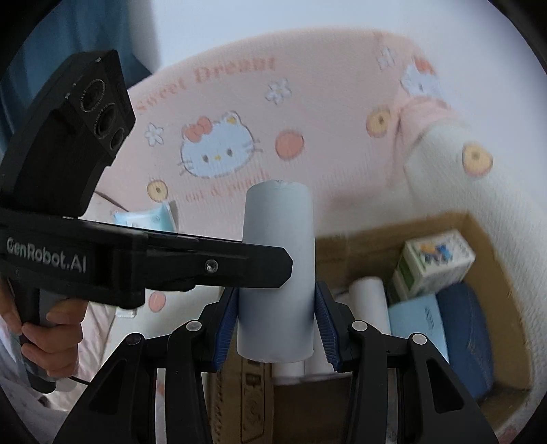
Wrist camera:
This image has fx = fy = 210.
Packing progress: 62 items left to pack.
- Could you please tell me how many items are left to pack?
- There are 62 items left to pack.
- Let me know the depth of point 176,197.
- 19.2 in from the camera.
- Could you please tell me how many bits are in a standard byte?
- Eight bits.
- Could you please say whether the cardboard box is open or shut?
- It's open.
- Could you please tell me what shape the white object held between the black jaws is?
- It is shaped like an upright cylinder.
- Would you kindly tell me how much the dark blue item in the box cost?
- Can't tell from the photo.
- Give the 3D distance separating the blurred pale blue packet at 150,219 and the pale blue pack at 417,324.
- roughly 22.6 in
